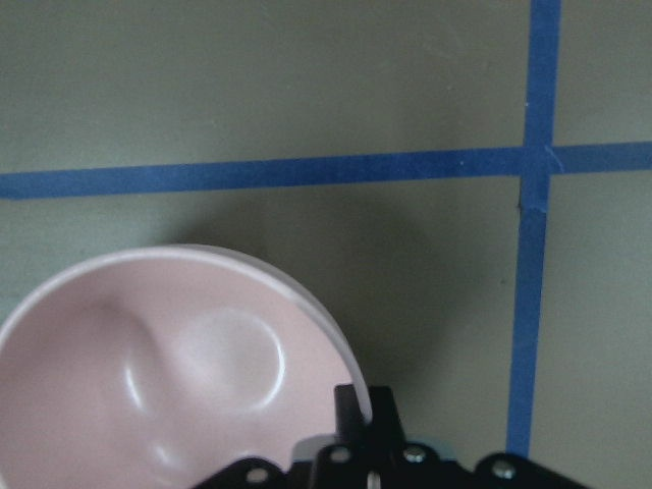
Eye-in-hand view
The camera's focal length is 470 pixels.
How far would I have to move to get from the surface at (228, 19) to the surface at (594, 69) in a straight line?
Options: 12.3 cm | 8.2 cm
12.3 cm
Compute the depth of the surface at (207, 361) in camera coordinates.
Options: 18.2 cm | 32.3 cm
18.2 cm
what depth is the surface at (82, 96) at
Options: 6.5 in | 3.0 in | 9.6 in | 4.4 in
6.5 in
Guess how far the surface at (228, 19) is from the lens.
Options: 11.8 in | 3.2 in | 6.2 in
6.2 in
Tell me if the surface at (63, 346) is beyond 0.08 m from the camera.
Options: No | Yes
Yes
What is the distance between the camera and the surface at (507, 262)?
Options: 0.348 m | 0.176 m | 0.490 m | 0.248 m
0.176 m
